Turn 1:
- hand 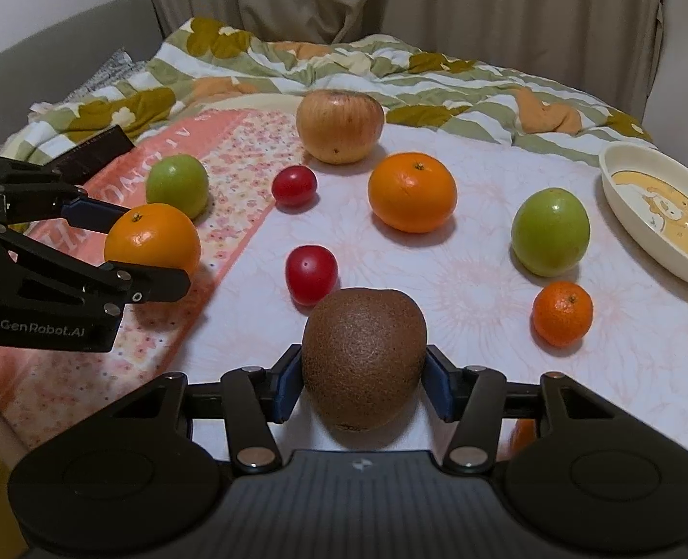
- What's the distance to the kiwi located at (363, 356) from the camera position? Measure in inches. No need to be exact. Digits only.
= 5
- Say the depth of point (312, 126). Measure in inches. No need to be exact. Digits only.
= 10
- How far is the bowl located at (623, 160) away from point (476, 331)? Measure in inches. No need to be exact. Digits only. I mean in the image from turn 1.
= 11
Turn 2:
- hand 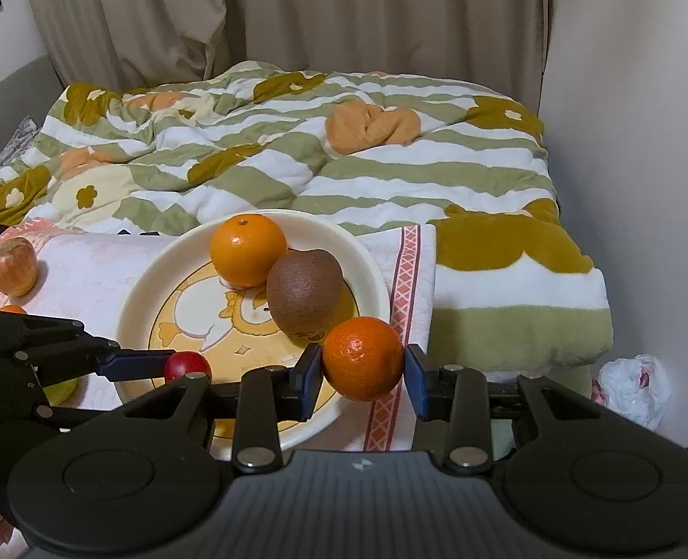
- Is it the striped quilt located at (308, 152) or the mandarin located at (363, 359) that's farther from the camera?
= striped quilt
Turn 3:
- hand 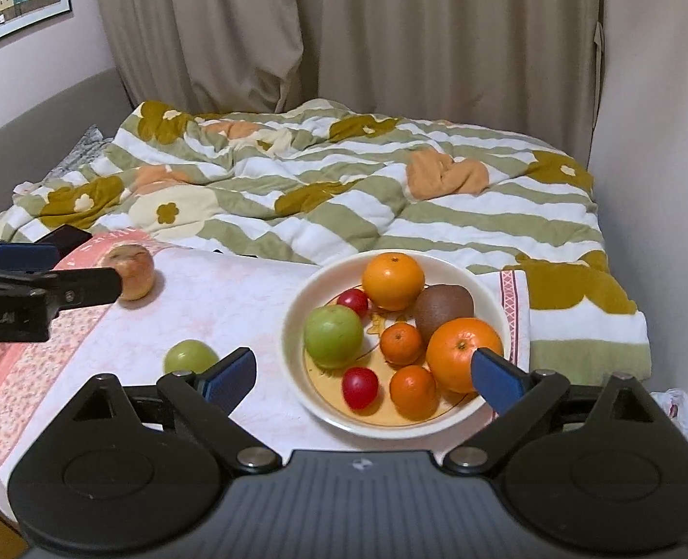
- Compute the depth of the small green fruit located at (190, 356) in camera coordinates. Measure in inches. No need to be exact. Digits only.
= 11
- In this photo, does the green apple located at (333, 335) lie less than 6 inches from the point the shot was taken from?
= Nope
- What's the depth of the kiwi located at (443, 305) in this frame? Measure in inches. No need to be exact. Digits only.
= 12
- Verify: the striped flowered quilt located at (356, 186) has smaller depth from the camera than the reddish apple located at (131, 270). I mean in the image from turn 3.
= Nope
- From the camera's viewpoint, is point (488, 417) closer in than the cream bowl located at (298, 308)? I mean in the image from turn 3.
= Yep
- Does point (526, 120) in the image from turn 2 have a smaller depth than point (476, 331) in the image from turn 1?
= Nope
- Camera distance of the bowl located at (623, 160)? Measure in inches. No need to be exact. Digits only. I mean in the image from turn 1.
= 11
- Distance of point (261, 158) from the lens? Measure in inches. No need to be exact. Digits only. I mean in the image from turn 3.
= 38
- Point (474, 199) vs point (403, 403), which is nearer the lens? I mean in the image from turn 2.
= point (403, 403)
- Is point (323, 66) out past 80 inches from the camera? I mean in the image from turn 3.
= Nope
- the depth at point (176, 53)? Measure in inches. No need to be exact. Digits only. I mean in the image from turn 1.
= 35
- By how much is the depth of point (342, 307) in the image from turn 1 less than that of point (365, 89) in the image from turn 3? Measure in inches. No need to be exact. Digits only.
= 47
